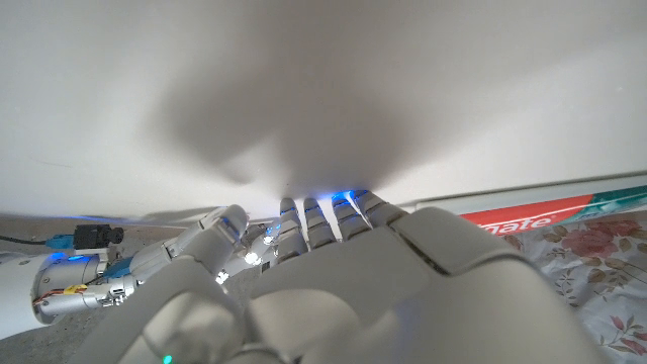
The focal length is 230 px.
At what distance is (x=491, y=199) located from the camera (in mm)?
175

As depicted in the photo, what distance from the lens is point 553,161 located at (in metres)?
0.130

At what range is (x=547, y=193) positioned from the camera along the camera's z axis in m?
0.163

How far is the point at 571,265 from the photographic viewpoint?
16.30 inches

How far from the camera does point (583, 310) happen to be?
15.21 inches

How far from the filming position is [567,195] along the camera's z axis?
0.159m

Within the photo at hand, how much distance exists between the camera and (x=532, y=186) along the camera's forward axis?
0.168 m

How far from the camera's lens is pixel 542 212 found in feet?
0.537

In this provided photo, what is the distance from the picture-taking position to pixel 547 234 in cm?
44.8
